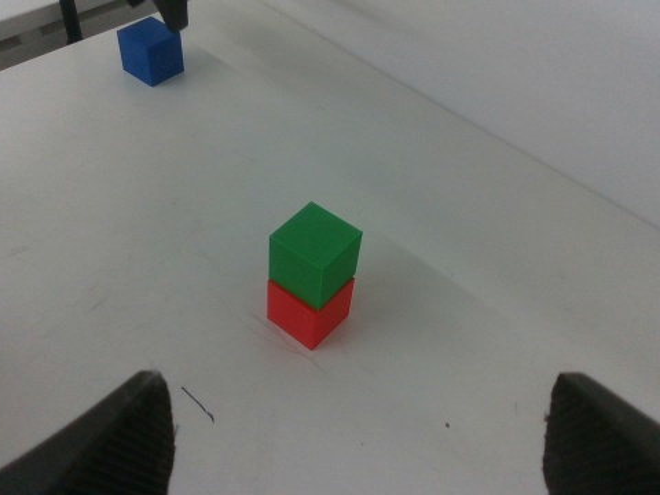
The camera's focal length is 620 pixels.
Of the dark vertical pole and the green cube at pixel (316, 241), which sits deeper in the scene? The dark vertical pole
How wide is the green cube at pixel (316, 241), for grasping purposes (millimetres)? 67 millimeters
